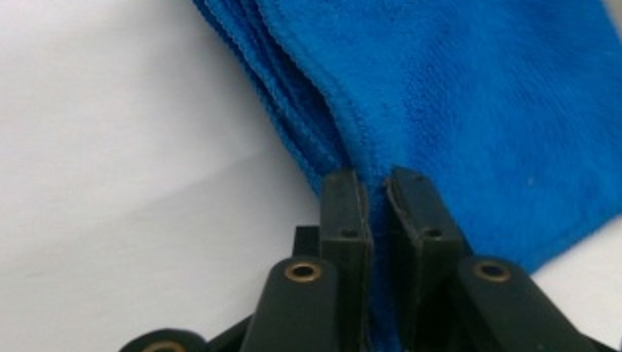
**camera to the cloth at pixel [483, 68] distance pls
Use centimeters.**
Approximately 15.2 centimeters.

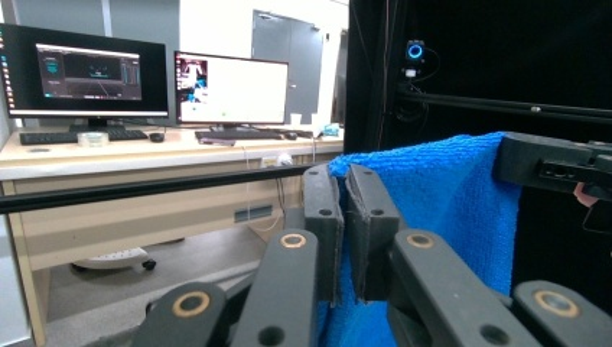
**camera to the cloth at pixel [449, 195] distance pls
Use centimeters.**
Approximately 16.7 centimeters.

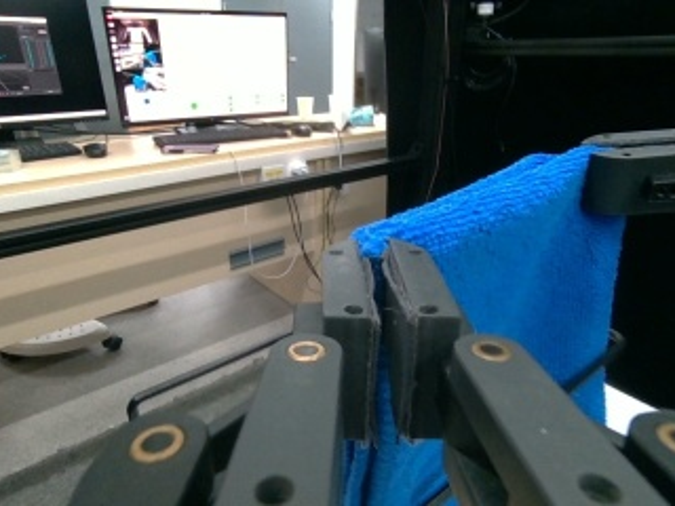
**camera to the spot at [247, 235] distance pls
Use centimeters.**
Approximately 150.9 centimeters.

